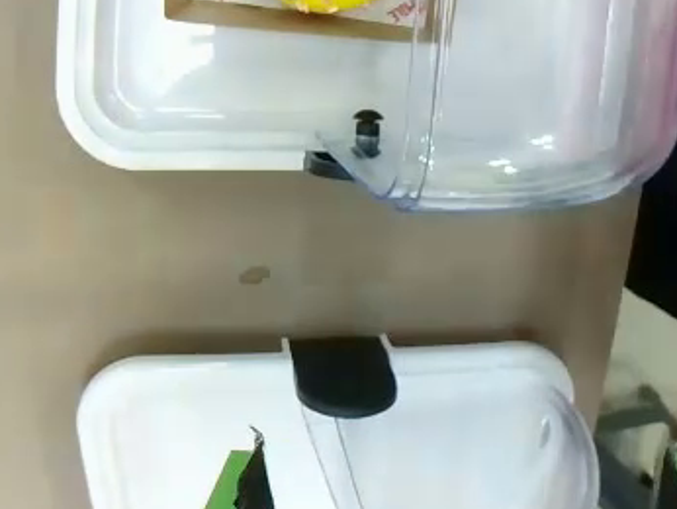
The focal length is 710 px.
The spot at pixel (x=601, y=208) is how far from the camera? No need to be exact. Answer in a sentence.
The spot at pixel (x=601, y=208) lies at roughly 17 inches from the camera.
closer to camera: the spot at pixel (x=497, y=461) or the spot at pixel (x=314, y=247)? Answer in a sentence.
Checking the spot at pixel (x=497, y=461) against the spot at pixel (x=314, y=247), the one with less depth is the spot at pixel (x=314, y=247).
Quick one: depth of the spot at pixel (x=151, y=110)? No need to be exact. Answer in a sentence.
Looking through the camera, the spot at pixel (x=151, y=110) is about 14 inches away.
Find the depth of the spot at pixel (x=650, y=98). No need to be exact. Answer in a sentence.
The spot at pixel (x=650, y=98) lies at roughly 14 inches from the camera.
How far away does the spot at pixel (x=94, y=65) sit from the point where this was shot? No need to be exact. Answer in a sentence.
From the lens, the spot at pixel (x=94, y=65) is about 13 inches away.
